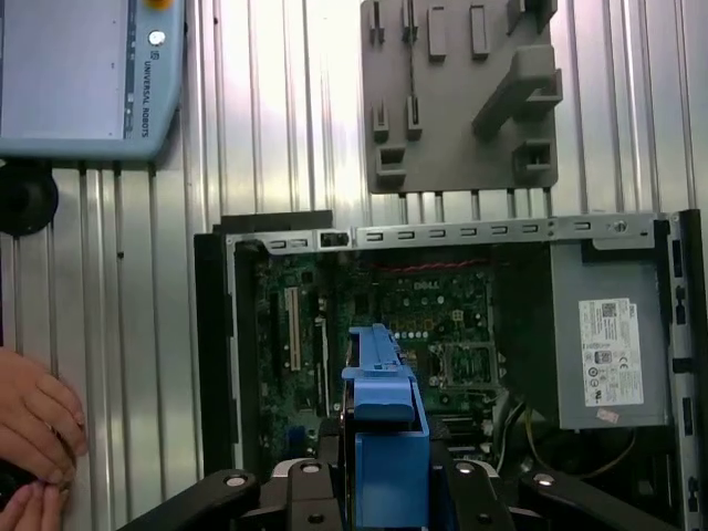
Question: Find the depth of the teach pendant @ (x=76, y=65). A rough figure will do. Tell me briefly.
Answer: Approximately 18 inches.

Question: How far does the camera sit from the point at (x=575, y=332)? A rough figure will do. Tell me briefly.
Answer: Estimated at 13 inches.

Question: What's the depth to the point at (x=533, y=132)? A rough figure will do. Answer in a sentence.
Answer: The camera is 19 inches from the point at (x=533, y=132).

Question: The point at (x=690, y=278) is how far from the camera? A rough figure will do. Answer in a sentence.
Answer: I'd estimate 12 inches.

